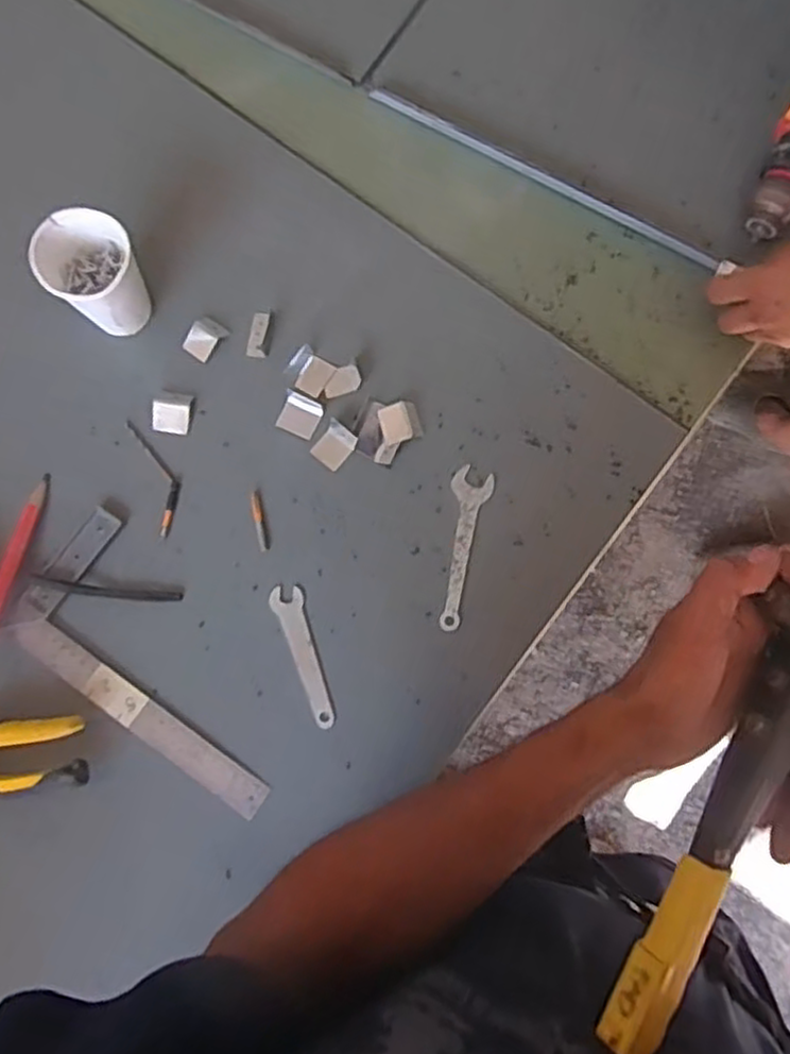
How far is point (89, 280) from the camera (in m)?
0.589
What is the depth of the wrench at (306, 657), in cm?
60.3
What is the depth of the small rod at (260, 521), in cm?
62.0
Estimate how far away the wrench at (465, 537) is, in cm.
61.9
